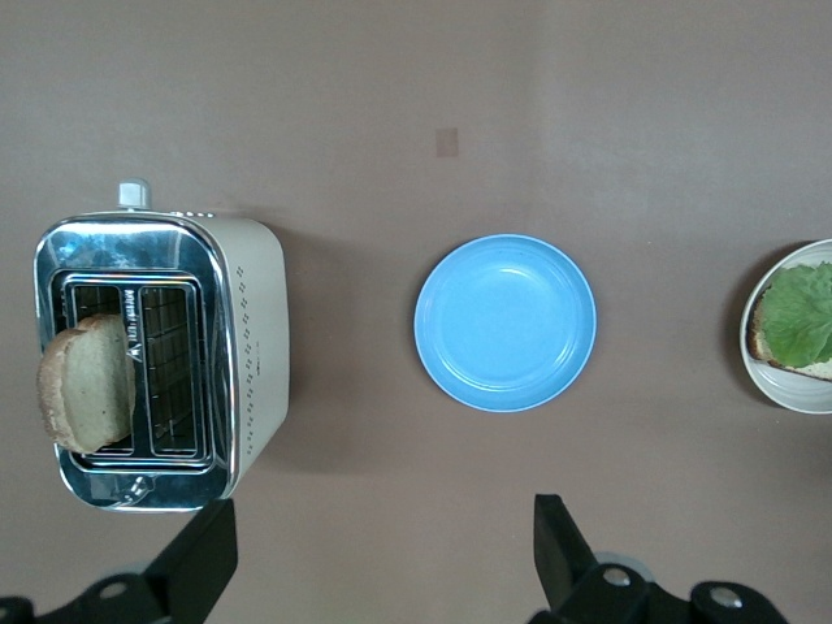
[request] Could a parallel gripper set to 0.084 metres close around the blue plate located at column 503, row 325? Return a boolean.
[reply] false
